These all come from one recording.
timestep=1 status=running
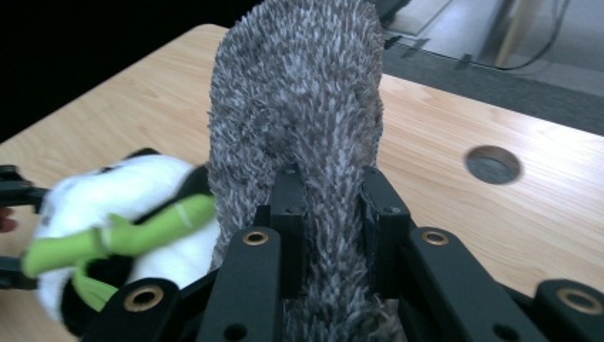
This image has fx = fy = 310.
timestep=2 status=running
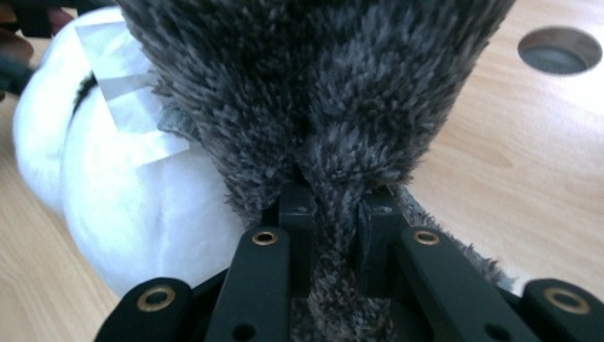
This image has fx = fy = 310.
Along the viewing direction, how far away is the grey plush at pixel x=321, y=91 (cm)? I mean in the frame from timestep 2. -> 7.6
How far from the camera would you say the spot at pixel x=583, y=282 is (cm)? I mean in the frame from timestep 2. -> 15.4
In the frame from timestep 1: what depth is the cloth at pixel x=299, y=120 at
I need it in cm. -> 9.8
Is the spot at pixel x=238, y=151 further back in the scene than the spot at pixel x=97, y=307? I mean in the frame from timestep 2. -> No
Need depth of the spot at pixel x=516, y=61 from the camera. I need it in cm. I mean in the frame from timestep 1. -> 134.7
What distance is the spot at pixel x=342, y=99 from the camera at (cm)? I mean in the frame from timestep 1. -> 9.8
